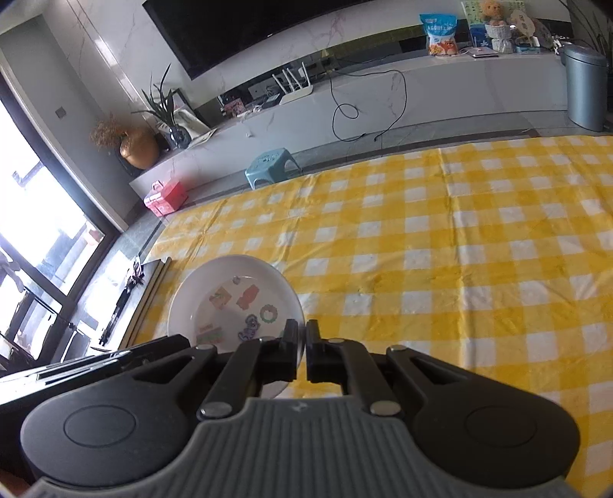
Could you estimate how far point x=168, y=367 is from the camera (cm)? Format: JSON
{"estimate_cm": 7.6}

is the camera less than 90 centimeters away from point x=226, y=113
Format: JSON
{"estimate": false}

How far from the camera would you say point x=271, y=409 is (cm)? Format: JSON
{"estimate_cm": 5.6}

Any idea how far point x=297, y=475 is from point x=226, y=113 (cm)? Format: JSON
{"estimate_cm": 206.7}

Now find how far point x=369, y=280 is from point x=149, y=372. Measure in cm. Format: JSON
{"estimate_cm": 26.9}

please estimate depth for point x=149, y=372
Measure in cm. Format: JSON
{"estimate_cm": 7.0}

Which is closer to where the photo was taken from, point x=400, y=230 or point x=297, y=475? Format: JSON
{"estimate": "point x=297, y=475"}

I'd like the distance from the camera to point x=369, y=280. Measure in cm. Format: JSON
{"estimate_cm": 31.1}

